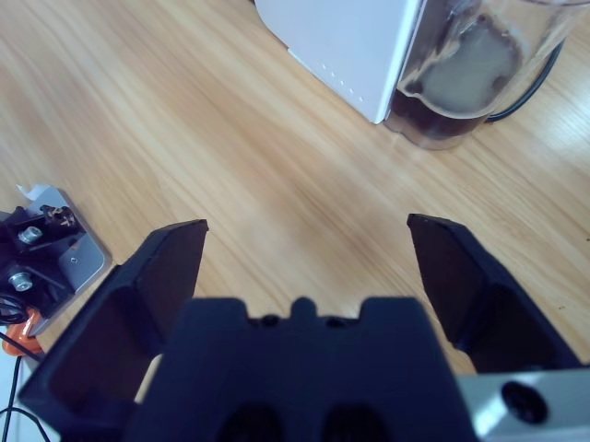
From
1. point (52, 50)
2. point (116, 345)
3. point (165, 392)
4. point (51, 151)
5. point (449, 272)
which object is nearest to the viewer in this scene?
point (165, 392)

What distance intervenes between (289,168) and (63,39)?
0.334 metres

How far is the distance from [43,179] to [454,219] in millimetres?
413

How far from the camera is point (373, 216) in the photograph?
0.245 meters

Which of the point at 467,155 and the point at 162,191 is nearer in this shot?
the point at 467,155

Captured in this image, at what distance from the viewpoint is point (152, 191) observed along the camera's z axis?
0.271 meters

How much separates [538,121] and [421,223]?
235 mm

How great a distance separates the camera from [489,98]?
18.2 cm

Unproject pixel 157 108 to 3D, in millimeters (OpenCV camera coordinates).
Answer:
(-152, -132, 286)

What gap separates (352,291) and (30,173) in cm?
36.1

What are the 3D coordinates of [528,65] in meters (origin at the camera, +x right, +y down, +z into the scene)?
(0.130, -0.097, 0.153)

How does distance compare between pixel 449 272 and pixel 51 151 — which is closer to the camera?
pixel 449 272

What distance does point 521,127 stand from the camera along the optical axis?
0.244 m

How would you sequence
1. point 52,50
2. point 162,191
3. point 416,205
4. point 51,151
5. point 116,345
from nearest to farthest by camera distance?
point 116,345 < point 416,205 < point 162,191 < point 51,151 < point 52,50

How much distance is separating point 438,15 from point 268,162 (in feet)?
0.547

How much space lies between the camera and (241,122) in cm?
27.3

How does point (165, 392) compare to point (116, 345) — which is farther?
point (116, 345)

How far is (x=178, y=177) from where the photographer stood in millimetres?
271

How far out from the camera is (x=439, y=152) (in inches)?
9.80

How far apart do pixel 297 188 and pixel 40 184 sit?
0.903ft

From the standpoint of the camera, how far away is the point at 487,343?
77mm

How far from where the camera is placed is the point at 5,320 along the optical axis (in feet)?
0.735

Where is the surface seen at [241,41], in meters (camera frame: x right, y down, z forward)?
(-0.064, -0.204, 0.289)
